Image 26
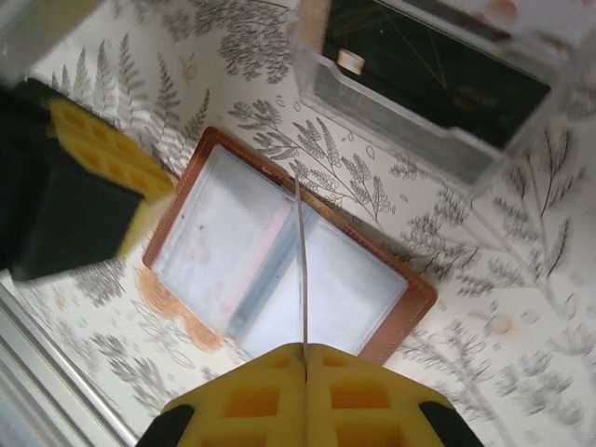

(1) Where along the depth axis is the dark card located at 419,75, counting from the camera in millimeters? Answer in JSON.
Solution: {"answer_mm": 146}
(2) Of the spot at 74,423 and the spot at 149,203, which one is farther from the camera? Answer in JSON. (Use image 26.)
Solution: {"answer": "spot at 74,423"}
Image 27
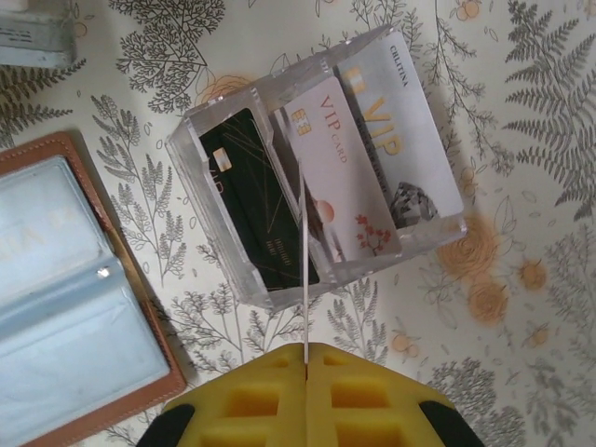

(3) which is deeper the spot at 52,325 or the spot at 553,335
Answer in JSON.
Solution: {"answer": "spot at 553,335"}
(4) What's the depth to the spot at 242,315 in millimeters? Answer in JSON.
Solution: {"answer_mm": 220}
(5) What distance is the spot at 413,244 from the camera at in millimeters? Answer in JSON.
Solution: {"answer_mm": 176}
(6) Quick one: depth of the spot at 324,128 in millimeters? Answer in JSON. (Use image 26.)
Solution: {"answer_mm": 196}
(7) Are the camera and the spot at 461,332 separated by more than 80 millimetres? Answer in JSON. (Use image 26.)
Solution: {"answer": true}
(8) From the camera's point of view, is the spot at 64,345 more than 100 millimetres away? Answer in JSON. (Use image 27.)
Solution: {"answer": true}
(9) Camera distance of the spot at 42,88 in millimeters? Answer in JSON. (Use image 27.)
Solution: {"answer_mm": 192}
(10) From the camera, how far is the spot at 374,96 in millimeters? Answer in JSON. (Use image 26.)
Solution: {"answer_mm": 165}
